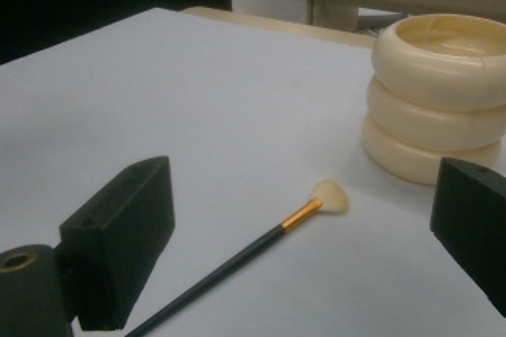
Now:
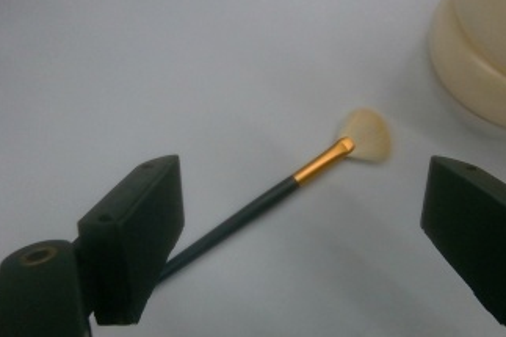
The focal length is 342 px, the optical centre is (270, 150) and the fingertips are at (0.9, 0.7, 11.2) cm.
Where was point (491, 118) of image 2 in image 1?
[416, 180]
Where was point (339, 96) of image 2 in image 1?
[306, 175]
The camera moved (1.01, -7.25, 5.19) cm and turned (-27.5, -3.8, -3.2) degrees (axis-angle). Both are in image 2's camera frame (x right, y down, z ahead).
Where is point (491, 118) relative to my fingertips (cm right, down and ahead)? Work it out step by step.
Same point in image 1: (416, 180)
Lens distortion: small
Without the rotation = (416, 180) rotated by (27.5, 3.8, 3.2) degrees = (459, 17)
Parallax in y = 17 - 118 = -101 px
Pixels from centre = 17 - 150 = -133 px
Depth = (focal length · move down - pixels from centre · move ahead) / parallax = (342 · (-7.25) - (-133) · 5.19) / (-101) = (-2479.5 - (-690.27)) / (-101) = -1789.23 / (-101) = 17.7 cm
Right of the camera = (x - centre x) · depth / focal length = (491 - 270) · 17.7 / 342 = 11.4 cm
Down from the camera = (y - centre y) · depth / focal length = (118 - 150) · 17.7 / 342 = -1.7 cm
From the fingertips = (right, down, depth) - fingertips = (11.4, -1.7, 17.7) - (0.9, 0.7, 11.2) = (10.5, -2.4, 6.5) cm
Between the fingers? no
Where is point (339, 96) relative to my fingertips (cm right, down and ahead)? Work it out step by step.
Same point in image 1: (306, 175)
Lens distortion: small
Without the rotation = (306, 175) rotated by (27.5, 3.8, 3.2) degrees = (337, 5)
Parallax in y = 5 - 96 = -91 px
Pixels from centre = 5 - 150 = -145 px
Depth = (focal length · move down - pixels from centre · move ahead) / parallax = (342 · (-7.25) - (-145) · 5.19) / (-91) = (-2479.5 - (-752.55)) / (-91) = -1726.95 / (-91) = 19.0 cm
Right of the camera = (x - centre x) · depth / focal length = (339 - 270) · 19.0 / 342 = 3.8 cm
Down from the camera = (y - centre y) · depth / focal length = (96 - 150) · 19.0 / 342 = -3.0 cm
From the fingertips = (right, down, depth) - fingertips = (3.8, -3.0, 19.0) - (0.9, 0.7, 11.2) = (2.9, -3.7, 7.8) cm
Between the fingers? no
